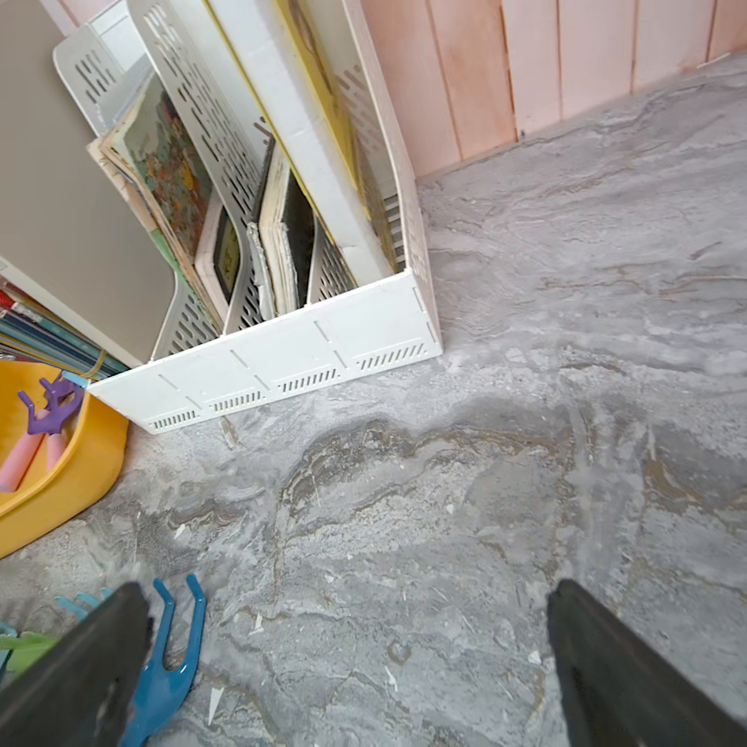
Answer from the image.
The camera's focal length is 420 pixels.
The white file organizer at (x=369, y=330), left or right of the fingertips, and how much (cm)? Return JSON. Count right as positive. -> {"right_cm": 1.2}
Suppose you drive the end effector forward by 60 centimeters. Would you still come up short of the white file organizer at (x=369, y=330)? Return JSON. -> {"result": false}
